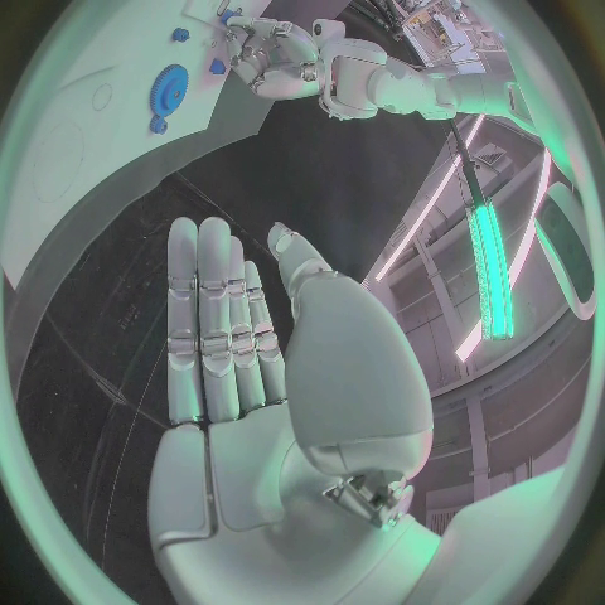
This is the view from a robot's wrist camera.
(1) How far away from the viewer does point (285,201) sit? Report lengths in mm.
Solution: 1002 millimeters.
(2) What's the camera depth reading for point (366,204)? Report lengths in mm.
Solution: 1103 millimeters.
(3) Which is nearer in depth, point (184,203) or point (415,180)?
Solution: Point (184,203).
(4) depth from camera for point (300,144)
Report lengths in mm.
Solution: 837 millimeters.
